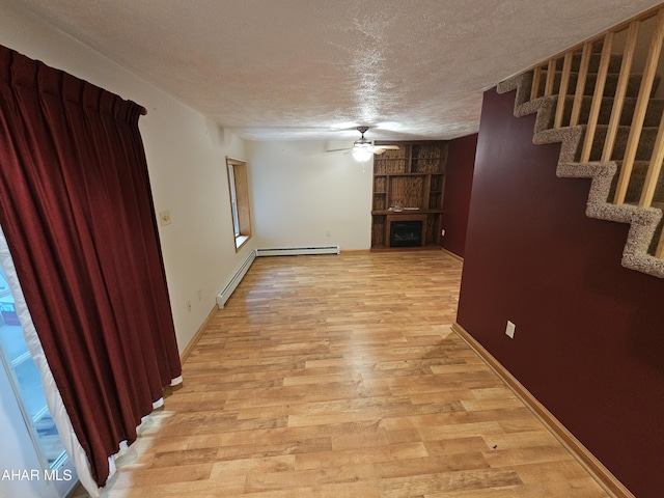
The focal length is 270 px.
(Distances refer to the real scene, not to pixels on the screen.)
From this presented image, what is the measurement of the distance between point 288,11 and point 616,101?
161 cm

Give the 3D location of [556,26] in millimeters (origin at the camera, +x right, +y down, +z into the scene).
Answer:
(1043, -1033, 1232)

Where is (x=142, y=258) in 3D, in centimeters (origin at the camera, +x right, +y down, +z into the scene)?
(-117, 6, 164)

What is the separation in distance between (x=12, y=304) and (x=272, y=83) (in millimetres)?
1863

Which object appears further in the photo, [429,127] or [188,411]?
[429,127]

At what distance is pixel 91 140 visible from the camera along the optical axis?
128 cm

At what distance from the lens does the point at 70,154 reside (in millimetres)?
1177

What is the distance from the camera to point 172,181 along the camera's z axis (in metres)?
2.21

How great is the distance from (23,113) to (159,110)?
1207 mm

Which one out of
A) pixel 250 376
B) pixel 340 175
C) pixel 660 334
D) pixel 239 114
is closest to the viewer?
pixel 660 334

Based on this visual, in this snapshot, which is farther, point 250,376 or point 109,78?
point 250,376

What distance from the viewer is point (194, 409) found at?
1859 mm

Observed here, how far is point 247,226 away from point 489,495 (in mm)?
4789

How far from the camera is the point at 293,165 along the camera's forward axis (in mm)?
5133

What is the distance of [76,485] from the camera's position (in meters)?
1.37

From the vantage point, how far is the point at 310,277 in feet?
14.1

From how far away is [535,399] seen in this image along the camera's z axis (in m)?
1.81

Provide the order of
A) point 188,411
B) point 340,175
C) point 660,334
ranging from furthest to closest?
point 340,175 → point 188,411 → point 660,334

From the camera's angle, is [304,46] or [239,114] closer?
[304,46]

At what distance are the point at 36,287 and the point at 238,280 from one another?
2964 mm

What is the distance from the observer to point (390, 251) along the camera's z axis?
5.67m

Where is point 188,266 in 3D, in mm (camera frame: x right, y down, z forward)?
(-1333, 159, 2463)

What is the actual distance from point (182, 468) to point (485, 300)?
2448 mm
